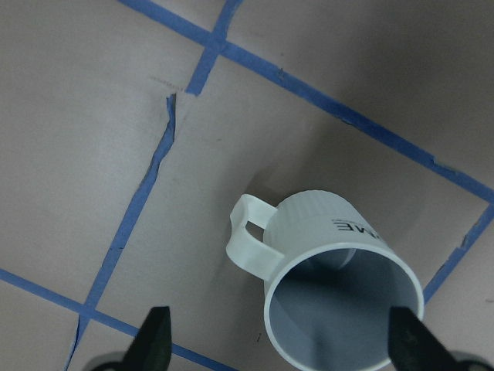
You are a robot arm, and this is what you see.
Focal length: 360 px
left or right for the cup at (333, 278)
right
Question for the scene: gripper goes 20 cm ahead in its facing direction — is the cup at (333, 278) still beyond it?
nope
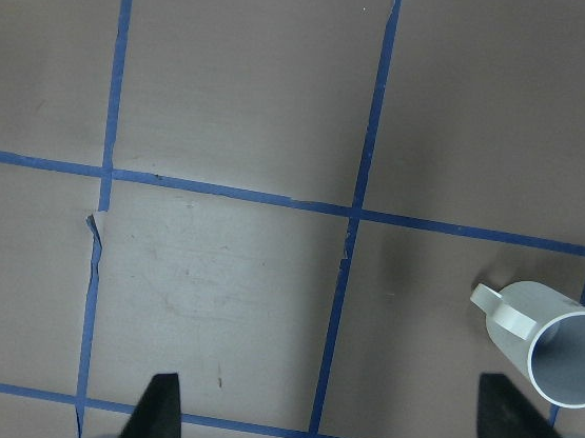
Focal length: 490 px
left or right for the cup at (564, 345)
right
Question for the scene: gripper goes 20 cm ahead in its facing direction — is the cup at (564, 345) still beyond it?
yep
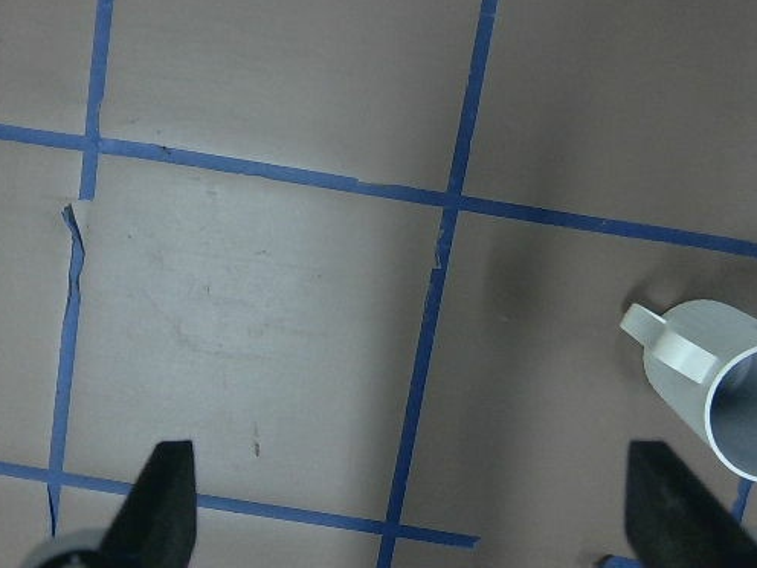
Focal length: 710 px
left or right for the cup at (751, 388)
right
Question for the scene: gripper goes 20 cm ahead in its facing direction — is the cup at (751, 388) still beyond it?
yep
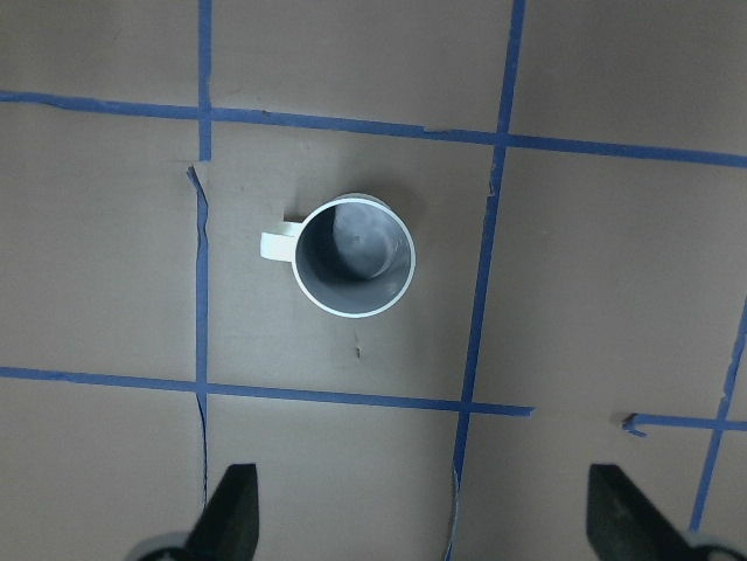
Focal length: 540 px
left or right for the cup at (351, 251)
left
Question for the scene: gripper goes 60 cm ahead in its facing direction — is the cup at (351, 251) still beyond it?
nope
